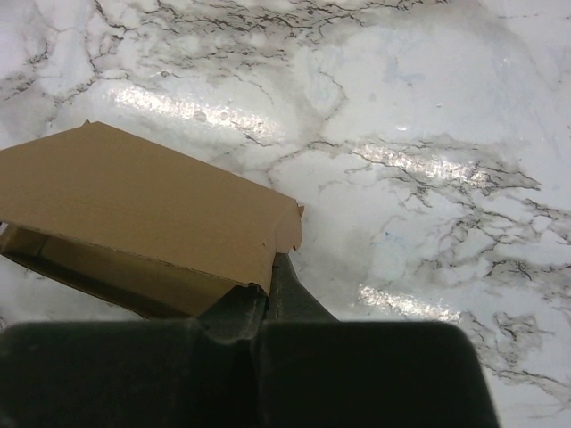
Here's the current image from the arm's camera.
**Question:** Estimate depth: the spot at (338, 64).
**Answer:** 8.0 inches

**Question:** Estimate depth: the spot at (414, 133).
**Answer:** 8.0 inches

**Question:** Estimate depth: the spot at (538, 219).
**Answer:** 8.0 inches

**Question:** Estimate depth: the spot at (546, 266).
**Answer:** 8.0 inches

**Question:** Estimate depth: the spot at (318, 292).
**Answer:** 8.6 inches

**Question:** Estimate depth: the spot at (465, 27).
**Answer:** 7.7 inches

